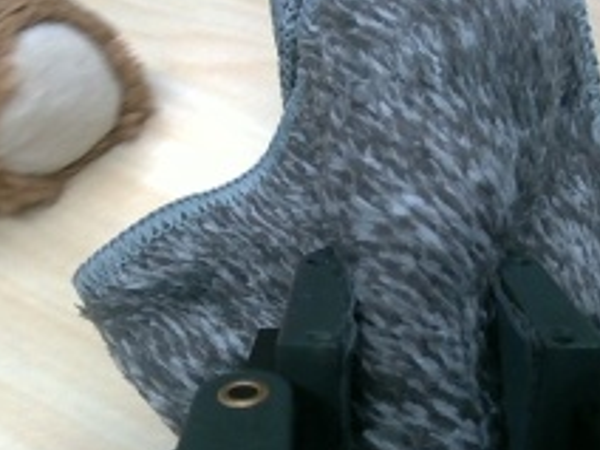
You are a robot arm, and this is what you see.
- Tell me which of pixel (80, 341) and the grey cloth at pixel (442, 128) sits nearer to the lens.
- The grey cloth at pixel (442, 128)
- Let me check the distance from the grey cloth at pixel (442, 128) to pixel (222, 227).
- 0.053 metres
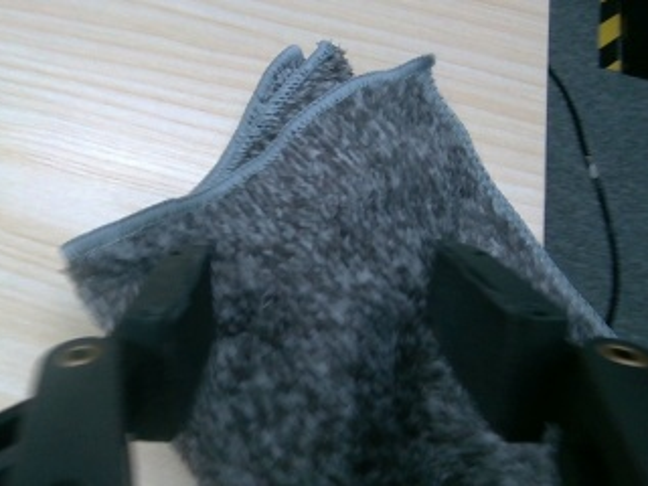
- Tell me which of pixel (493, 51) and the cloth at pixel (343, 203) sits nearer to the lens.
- The cloth at pixel (343, 203)
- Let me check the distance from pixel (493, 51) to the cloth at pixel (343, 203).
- 0.114 metres
